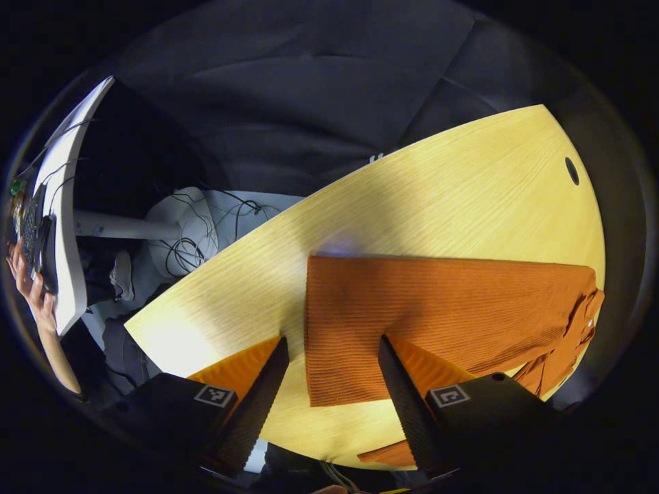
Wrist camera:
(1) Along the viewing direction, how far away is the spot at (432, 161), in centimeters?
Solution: Depth: 13.7 cm.
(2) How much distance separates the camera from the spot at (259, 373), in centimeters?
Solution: I'd estimate 9.0 cm.
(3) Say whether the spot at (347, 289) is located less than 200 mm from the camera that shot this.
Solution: Yes
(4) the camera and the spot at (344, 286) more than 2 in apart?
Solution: Yes
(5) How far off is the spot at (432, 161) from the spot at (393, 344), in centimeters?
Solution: Around 14.5 cm.
